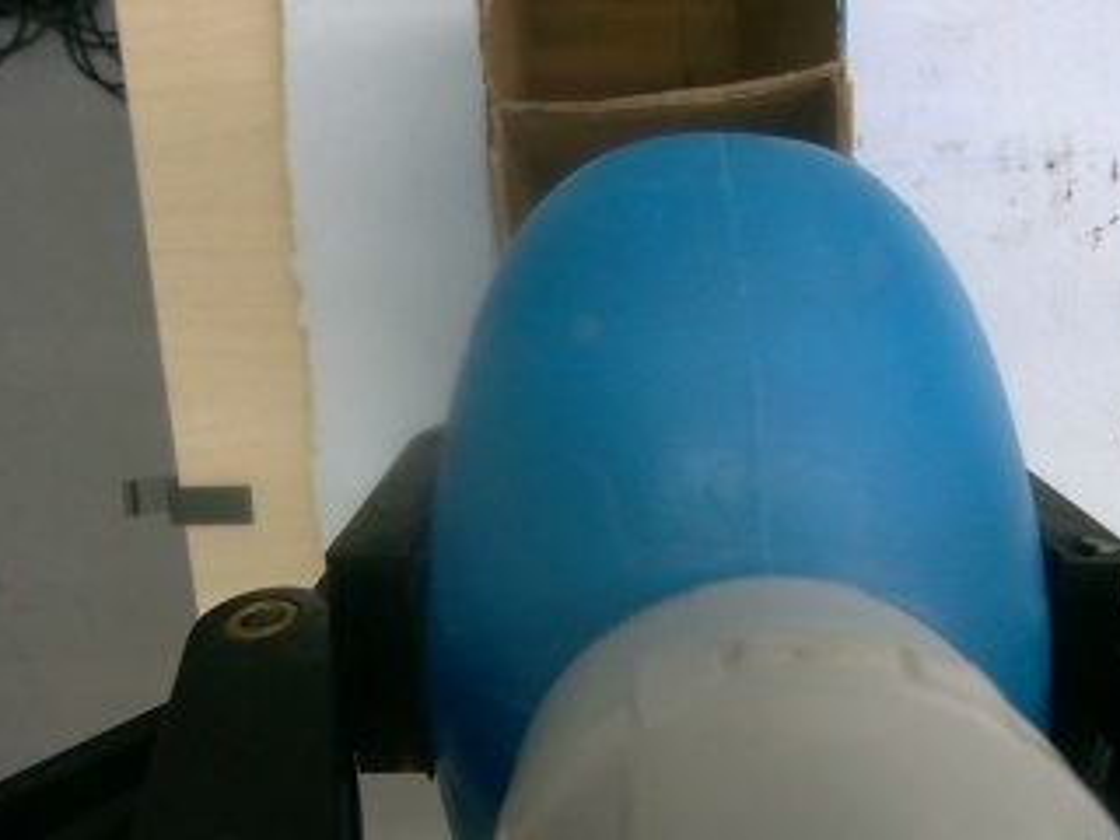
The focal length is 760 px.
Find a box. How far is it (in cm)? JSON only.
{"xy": [610, 71], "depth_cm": 35.6}
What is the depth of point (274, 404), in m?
0.397
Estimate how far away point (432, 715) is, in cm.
7.5
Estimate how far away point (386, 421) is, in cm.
38.7
